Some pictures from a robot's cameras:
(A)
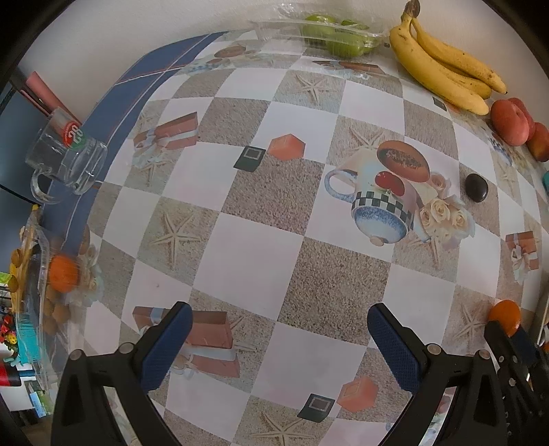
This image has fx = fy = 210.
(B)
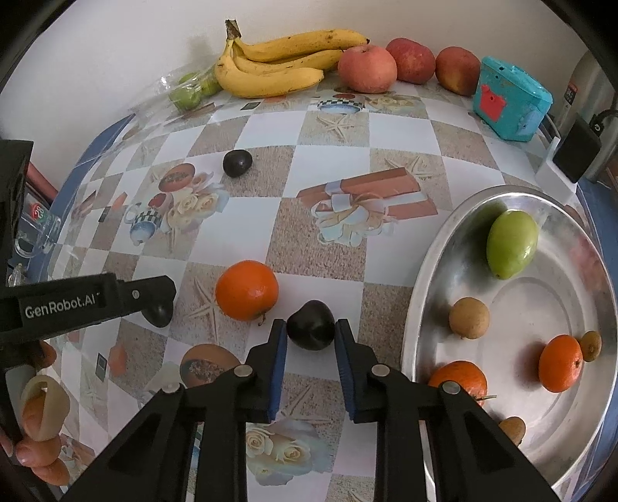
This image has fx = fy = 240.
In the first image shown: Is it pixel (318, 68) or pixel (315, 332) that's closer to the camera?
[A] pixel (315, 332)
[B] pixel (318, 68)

[A]

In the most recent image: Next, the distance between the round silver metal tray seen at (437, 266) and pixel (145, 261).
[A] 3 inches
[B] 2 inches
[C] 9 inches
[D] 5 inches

[C]

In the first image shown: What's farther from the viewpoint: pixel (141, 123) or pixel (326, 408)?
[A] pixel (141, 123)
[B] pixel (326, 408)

[A]

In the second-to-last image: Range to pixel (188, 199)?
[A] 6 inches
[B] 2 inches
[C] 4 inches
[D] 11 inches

[A]

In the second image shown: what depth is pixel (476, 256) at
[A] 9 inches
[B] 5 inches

[B]

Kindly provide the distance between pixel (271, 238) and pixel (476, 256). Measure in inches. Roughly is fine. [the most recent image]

6 inches.

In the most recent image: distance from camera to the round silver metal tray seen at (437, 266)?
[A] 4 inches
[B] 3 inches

[A]

